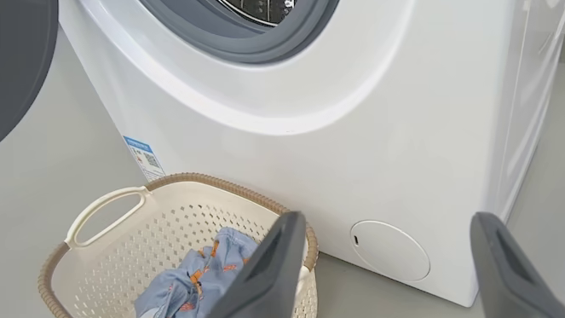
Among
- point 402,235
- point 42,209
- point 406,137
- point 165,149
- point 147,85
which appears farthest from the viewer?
point 42,209

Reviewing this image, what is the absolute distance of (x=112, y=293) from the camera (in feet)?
1.851

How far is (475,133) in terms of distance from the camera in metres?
0.309

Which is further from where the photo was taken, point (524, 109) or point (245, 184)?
point (245, 184)

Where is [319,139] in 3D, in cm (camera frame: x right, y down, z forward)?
(3.8, -2.0, 43.3)

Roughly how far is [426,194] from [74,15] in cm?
48.3

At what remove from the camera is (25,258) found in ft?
2.414

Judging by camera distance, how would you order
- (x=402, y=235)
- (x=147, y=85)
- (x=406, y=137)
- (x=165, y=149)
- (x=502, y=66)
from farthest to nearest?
(x=165, y=149) → (x=147, y=85) → (x=402, y=235) → (x=406, y=137) → (x=502, y=66)

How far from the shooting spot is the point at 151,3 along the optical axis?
0.493 metres

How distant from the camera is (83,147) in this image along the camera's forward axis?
3.169ft

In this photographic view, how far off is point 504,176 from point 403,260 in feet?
0.517

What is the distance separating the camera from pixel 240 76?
47.7 cm

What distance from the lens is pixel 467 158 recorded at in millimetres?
328

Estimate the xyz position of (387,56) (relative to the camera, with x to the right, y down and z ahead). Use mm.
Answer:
(82, -81, 325)

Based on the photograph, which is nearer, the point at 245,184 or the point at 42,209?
the point at 245,184

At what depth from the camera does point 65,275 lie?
52.1cm

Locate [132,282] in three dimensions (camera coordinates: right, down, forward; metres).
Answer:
(-0.185, 0.156, 0.582)

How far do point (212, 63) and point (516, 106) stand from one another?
1.065 feet

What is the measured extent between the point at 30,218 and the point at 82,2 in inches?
17.44

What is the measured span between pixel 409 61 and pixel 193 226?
413 millimetres

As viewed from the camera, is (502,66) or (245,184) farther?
(245,184)

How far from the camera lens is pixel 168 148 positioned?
0.650 metres

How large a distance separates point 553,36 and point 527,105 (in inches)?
4.81
